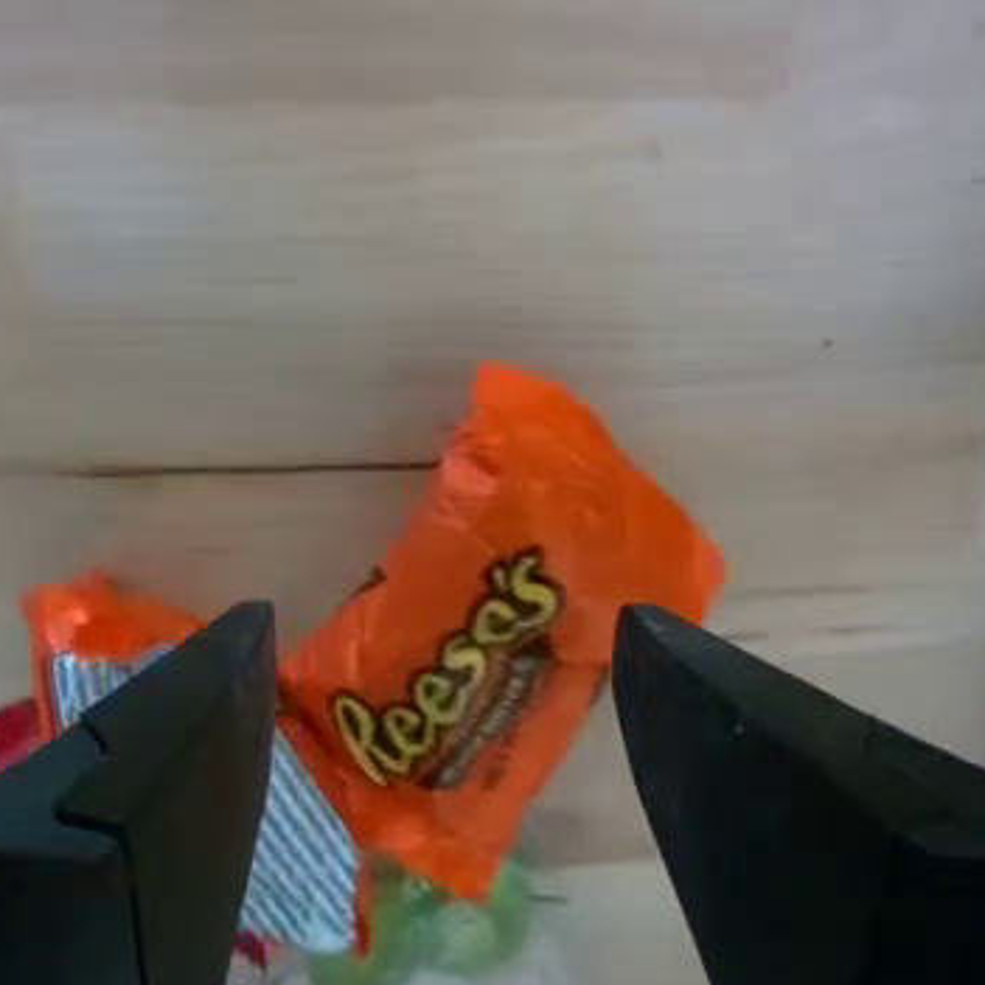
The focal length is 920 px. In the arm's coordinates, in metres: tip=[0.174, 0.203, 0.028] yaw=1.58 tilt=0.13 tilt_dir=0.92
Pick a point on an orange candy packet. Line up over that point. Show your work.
Orange candy packet: pixel (447, 677)
Going straight down, the gripper lands at: (452, 605)
Offset right in the image ≈ -0.001 m
Offset up in the image ≈ -0.011 m
Image right, in the arm's axes = (cos(yaw), sin(yaw)) = (cos(1.58), sin(1.58)) = (-0.009, 1.000)
Image up, in the arm's axes = (-sin(yaw), cos(yaw)) = (-1.000, -0.009)
Move = offset right × image right + offset up × image up = -0.001 × (-0.009, 1.000) + (-0.011) × (-1.000, -0.009) = (0.011, -0.001) m
Target = tip + move = (0.174, 0.203) + (0.011, -0.001) = (0.185, 0.202) m
Distance to move = √(0.011² + (-0.001)²) = 0.011 m
Lined up before the move (within 0.02 m)? 0.011 < 0.02, so yes
